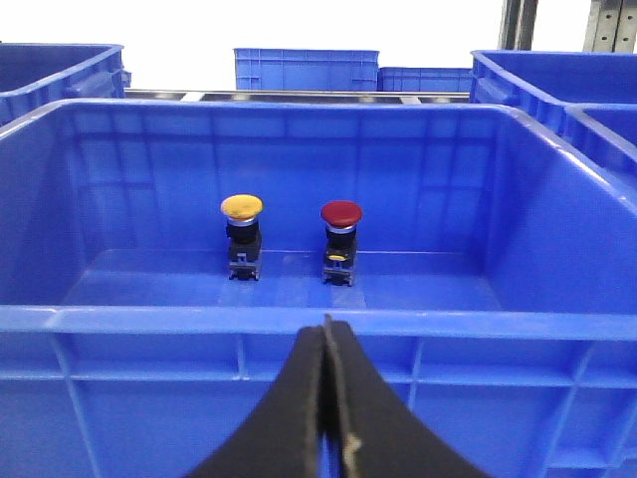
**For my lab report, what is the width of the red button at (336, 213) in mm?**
36 millimetres

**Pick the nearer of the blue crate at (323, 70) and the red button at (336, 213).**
The red button

